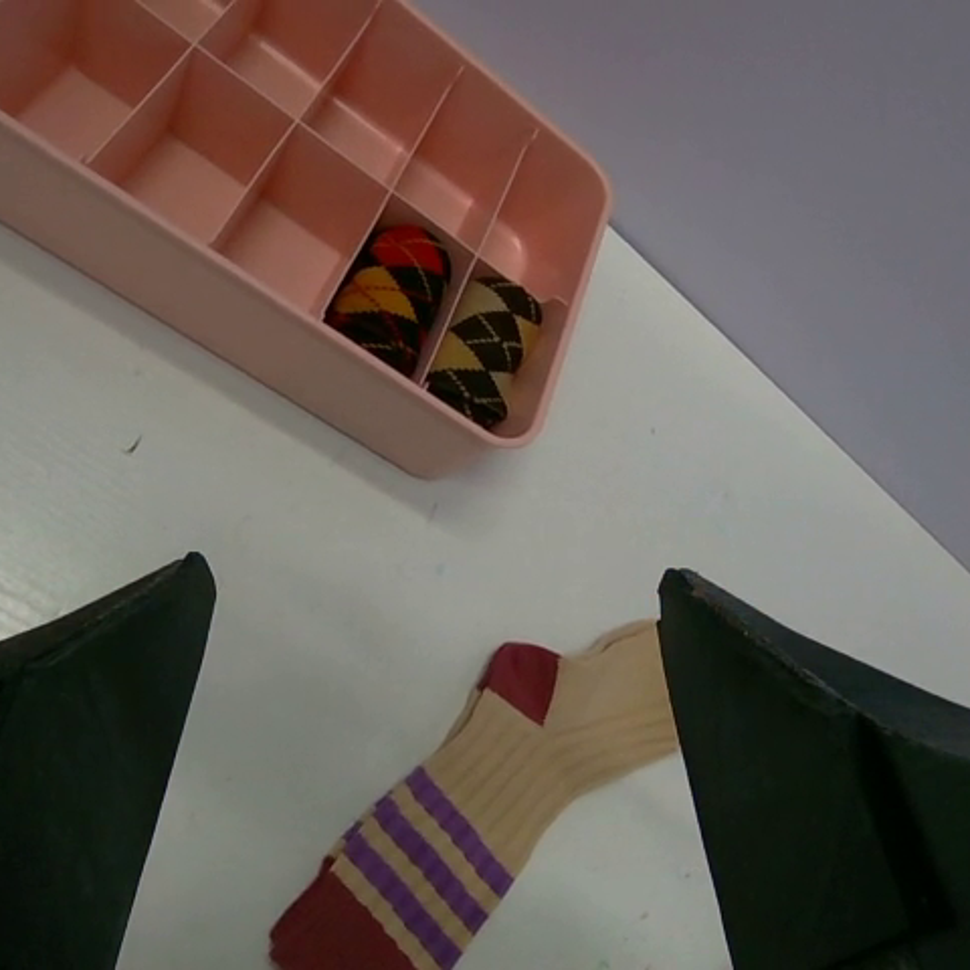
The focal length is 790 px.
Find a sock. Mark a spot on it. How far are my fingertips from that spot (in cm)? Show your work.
Where the fingertips would meet: pixel (432, 584), depth ≈ 14.9 cm
Sock: pixel (492, 334), depth ≈ 42.2 cm
Forward = object depth − fingertip depth = 42.2 − 14.9 = 27.3 cm
Right of the fingertips ≈ 2.1 cm
Down from the fingertips ≈ -10.1 cm
Straight-line distance = √(forward² + right² + down²) = √(27.3² + 2.1² + (-10.1)²) = 29.2 cm
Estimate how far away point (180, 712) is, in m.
0.135
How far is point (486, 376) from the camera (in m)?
0.420
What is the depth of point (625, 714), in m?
0.470
